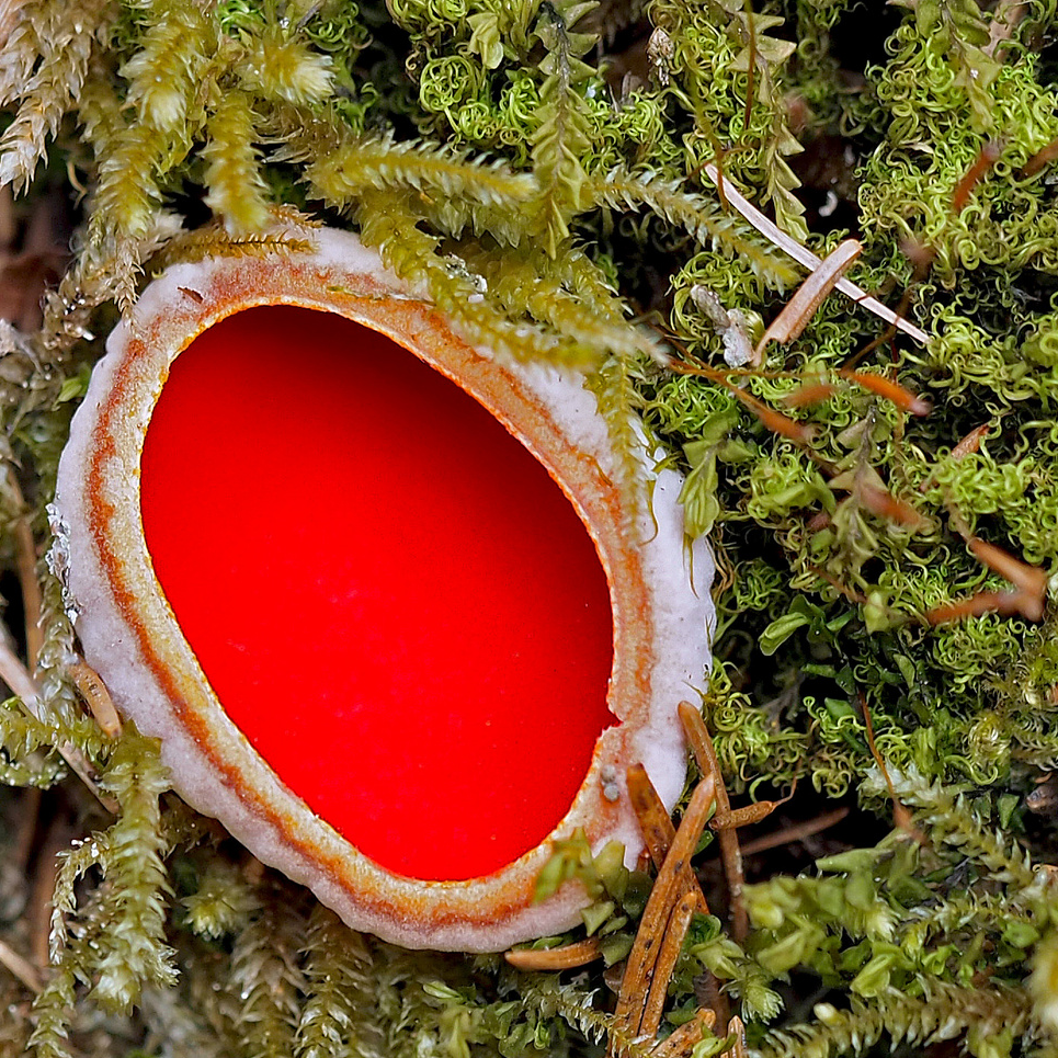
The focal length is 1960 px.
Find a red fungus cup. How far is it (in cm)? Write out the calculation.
Pixel: (379, 591)
Edge pixels: (143, 298), (584, 901)
Size in pixels = √((584 - 143)² + (901 - 298)²) = 747 px
Physical size ≈ 2.9 cm
Depth = focal length × physical size / size in pixels = 1960 × 2.9 / 747 = 7.6 cm
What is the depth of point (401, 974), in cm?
7.9
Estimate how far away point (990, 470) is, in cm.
7.2
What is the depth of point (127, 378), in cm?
7.4
